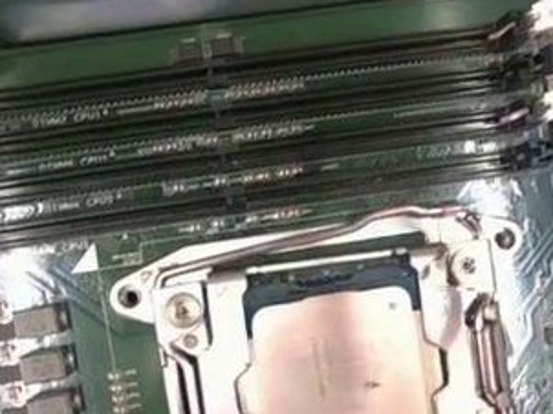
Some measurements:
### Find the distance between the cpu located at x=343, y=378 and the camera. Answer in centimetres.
~17.0 centimetres

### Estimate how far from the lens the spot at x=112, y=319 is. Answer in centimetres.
~17.5 centimetres

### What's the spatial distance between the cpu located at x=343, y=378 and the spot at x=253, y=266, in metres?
~0.034 metres

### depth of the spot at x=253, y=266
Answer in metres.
~0.175 metres

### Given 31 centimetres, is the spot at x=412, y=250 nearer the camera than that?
Yes

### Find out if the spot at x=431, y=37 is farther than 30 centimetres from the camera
No

